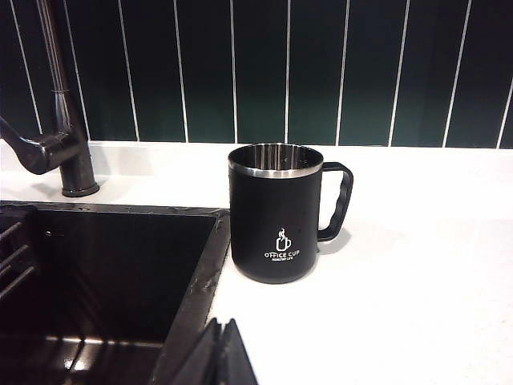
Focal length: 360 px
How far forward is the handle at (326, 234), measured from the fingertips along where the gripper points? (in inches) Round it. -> 9in
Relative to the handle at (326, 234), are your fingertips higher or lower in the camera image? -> lower
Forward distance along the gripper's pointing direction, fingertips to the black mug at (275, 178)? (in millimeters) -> 188mm
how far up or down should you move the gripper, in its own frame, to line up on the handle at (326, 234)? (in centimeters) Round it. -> 14cm down
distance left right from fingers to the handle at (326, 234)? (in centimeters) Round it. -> 7cm right
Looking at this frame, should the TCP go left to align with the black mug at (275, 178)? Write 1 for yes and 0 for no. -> 0
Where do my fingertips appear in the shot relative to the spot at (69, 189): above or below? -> below
